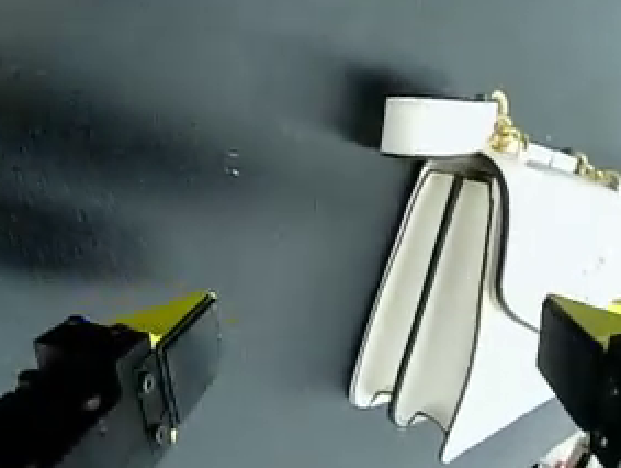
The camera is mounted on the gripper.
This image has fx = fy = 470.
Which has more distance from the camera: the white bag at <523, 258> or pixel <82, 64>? the white bag at <523, 258>
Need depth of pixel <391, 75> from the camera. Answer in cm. about 17.7 centimeters
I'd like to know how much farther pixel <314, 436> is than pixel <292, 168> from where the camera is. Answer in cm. about 5.9 centimeters
